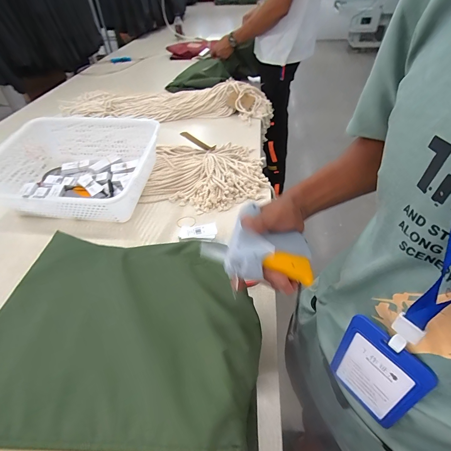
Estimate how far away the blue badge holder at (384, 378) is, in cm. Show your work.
Endpoints: (351, 319), (426, 395)
Physical size ≈ 9.8 cm
Apparent size = √((426 - 351)² + (395 - 319)²) = 107 px
Focal length ≈ 270 px
Depth = focal length × physical size / apparent size = 270 × 9.8 / 107 = 24.7 cm
